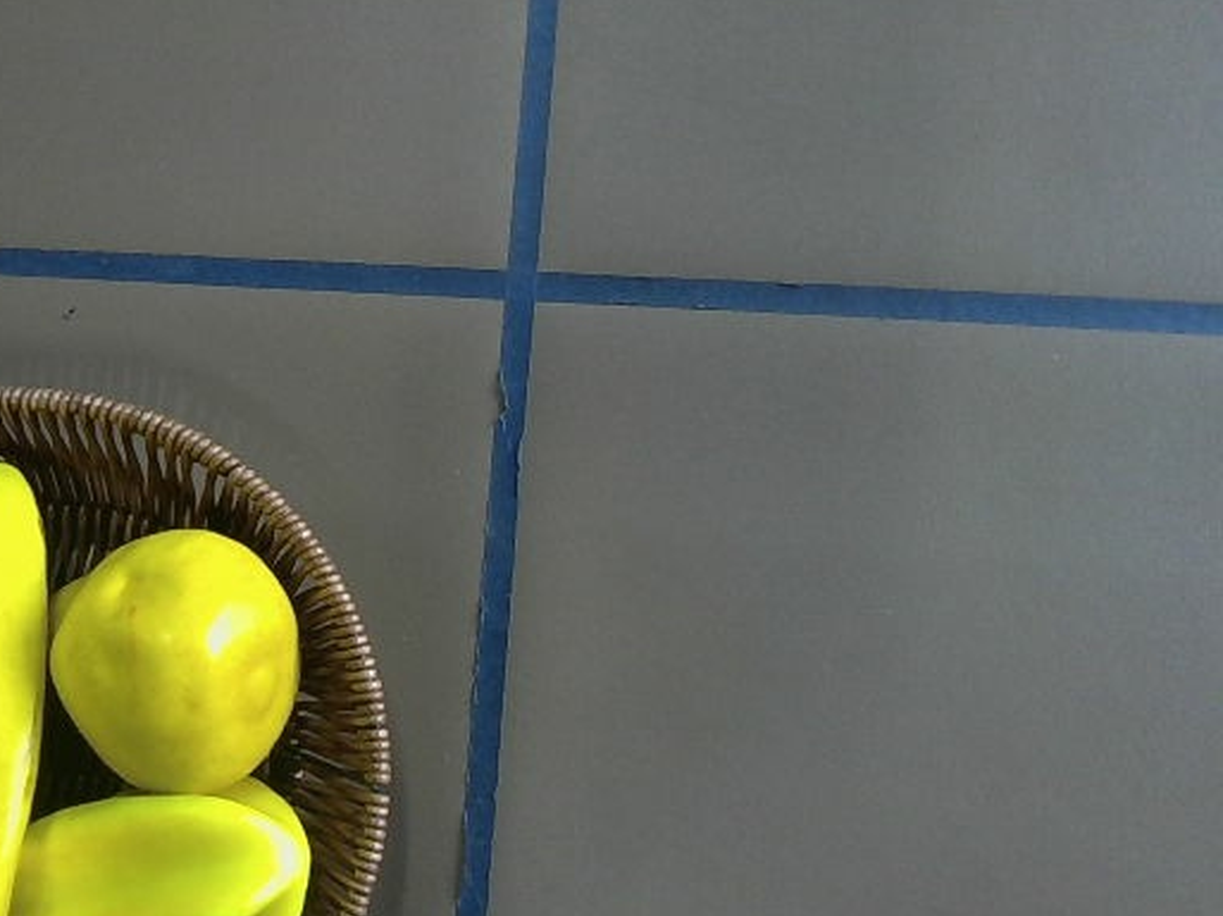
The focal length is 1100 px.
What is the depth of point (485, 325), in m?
0.37
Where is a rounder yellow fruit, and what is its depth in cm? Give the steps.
Location: (177, 659)
Opposite edges: (108, 555), (256, 763)
Span in the image = √((256 − 108)² + (763 − 555)²) = 255 px
True span ≈ 7.3 cm
Distance = focal length × true span ÷ span in the image = 1100 × 7.3 ÷ 255 = 31.5 cm
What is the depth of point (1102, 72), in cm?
35.3
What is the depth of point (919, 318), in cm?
35.5
